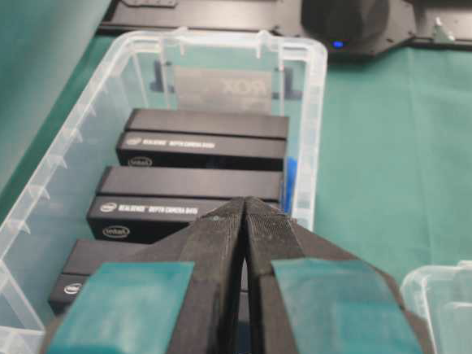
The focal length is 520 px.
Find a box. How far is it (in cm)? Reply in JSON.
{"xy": [140, 148], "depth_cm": 41.7}
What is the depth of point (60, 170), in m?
0.355
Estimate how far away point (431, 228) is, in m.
0.497
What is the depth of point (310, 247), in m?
0.102
